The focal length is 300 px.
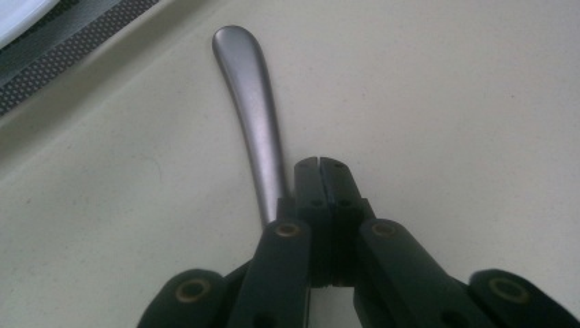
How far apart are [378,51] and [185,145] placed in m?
0.09

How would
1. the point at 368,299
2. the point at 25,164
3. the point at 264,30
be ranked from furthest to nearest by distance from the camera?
the point at 264,30, the point at 25,164, the point at 368,299

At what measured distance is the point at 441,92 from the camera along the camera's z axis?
0.13 m

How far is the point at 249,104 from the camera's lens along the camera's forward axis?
11.8 centimetres

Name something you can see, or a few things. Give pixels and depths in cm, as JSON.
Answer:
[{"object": "tray floor", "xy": [445, 103], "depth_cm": 13.3}]

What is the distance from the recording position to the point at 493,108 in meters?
0.14

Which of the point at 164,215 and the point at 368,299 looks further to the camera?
the point at 164,215

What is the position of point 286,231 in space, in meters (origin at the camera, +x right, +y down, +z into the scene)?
(-0.001, 0.016, 0.069)

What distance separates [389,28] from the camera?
137 mm

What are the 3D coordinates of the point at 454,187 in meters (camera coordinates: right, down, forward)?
(0.069, 0.010, 0.125)

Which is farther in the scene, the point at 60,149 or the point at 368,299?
the point at 60,149

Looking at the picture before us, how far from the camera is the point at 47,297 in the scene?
3.78 inches

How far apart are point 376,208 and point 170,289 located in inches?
3.34

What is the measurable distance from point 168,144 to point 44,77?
2.18 inches

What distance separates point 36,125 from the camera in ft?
0.34

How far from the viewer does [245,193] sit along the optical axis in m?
0.11

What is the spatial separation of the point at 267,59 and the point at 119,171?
72 mm

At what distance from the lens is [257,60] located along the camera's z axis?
0.12m
